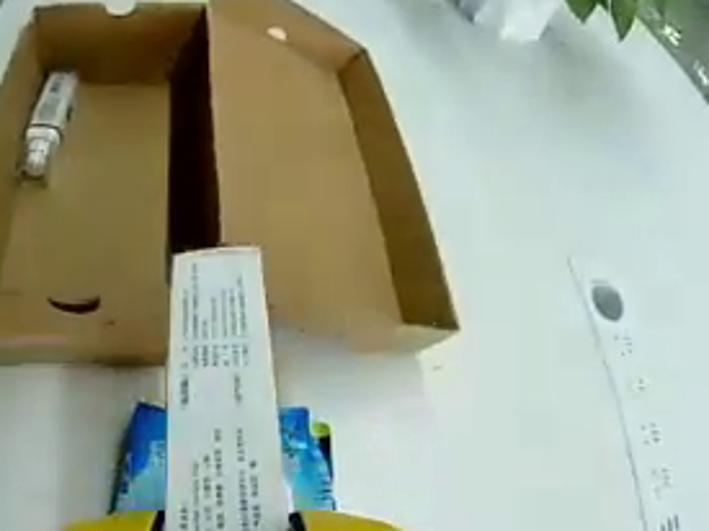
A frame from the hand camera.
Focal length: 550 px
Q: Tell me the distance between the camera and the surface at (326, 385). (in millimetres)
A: 354 millimetres
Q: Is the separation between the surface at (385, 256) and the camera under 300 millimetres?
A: no
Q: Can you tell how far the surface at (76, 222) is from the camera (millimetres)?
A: 365 millimetres
